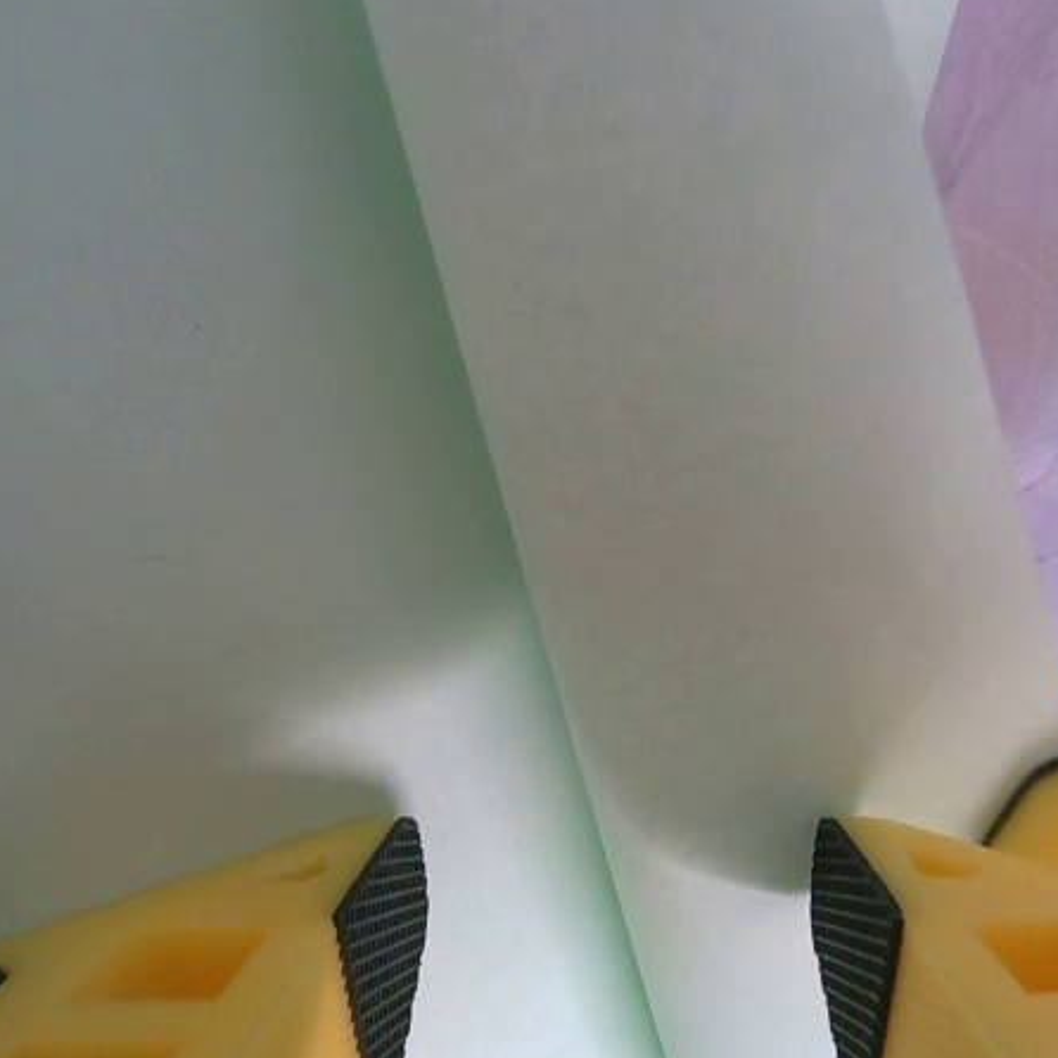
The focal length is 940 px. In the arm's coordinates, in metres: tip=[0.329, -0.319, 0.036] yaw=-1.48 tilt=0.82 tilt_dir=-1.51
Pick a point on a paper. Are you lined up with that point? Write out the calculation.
Paper: at (646, 416)
Spot straight below the gripper: (506, 786)
Error right in the image ≈ 0.008 m
Error up in the image ≈ 0.044 m
Image right, in the arm's axes = (cos(yaw), sin(yaw)) = (cos(-1.48), sin(-1.48)) = (0.091, -0.996)
Image up, in the arm's axes = (-sin(yaw), cos(yaw)) = (0.996, 0.091)
Move = error right × image right + error up × image up = 0.008 × (0.091, -0.996) + 0.044 × (0.996, 0.091) = (0.045, -0.004) m
Goal = tip + move = (0.329, -0.319) + (0.045, -0.004) = (0.374, -0.323) m
Length of the move = √(0.045² + (-0.004)²) = 0.045 m
Lined up (within 0.02 m)? 0.045 ≥ 0.02, so no
